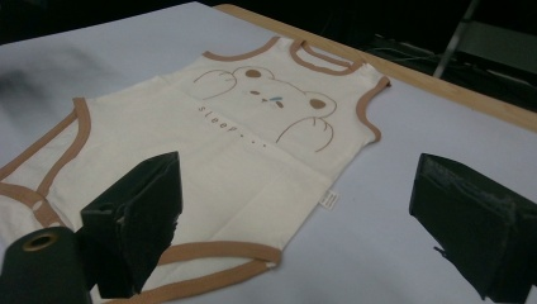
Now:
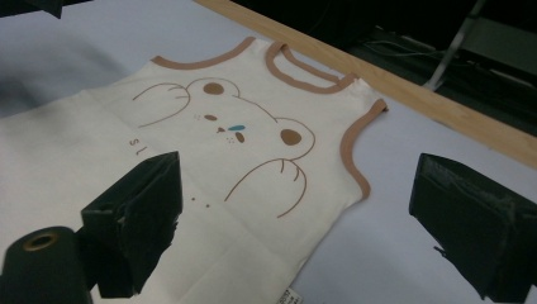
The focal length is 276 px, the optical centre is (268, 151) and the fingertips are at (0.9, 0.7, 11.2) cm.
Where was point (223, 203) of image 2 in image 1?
[275, 143]
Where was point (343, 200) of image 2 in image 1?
[361, 140]
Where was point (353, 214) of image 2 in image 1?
[370, 150]
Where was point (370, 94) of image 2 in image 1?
[376, 73]
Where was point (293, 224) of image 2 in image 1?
[327, 155]
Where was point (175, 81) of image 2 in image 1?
[223, 69]
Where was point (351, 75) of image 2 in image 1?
[360, 61]
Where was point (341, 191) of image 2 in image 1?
[359, 135]
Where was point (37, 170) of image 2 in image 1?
[138, 127]
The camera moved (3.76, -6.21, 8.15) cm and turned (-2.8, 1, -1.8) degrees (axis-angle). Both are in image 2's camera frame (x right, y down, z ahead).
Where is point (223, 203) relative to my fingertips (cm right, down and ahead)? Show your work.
Same point in image 1: (275, 143)
Lens distortion: small
Without the rotation = (275, 143) rotated by (2.8, -1, 1.8) degrees = (271, 130)
Disparity in y = 130 - 203 = -73 px
Pixels from centre = 130 - 151 = -21 px
Depth = (focal length × move down - pixels from centre × move ahead) / disparity = (276 × (-6.21) - (-21) × 8.15) / (-73) = (-1713.96 - (-171.15)) / (-73) = -1542.81 / (-73) = 21.1 cm
Right of the camera = (x - centre x) × depth / focal length = (223 - 268) × 21.1 / 276 = -3.4 cm
Down from the camera = (y - centre y) × depth / focal length = (203 - 151) × 21.1 / 276 = 4.0 cm
From the fingertips = (right, down, depth) - fingertips = (-3.4, 4.0, 21.1) - (0.9, 0.7, 11.2) = (-4.3, 3.3, 9.9) cm
Would closing now pinch that exact spot? no
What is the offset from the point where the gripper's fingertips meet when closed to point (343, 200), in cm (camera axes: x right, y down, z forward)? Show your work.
Same point in image 1: (361, 140)
Lens distortion: small
Without the rotation = (361, 140) rotated by (2.8, -1, 1.8) degrees = (356, 129)
Disparity in y = 129 - 200 = -71 px
Pixels from centre = 129 - 151 = -22 px
Depth = (focal length × move down - pixels from centre × move ahead) / disparity = (276 × (-6.21) - (-22) × 8.15) / (-71) = (-1713.96 - (-179.3)) / (-71) = -1534.66 / (-71) = 21.6 cm
Right of the camera = (x - centre x) × depth / focal length = (343 - 268) × 21.6 / 276 = 5.9 cm
Down from the camera = (y - centre y) × depth / focal length = (200 - 151) × 21.6 / 276 = 3.8 cm
From the fingertips = (right, down, depth) - fingertips = (5.9, 3.8, 21.6) - (0.9, 0.7, 11.2) = (5.0, 3.1, 10.4) cm
Would closing now pinch that exact spot? no
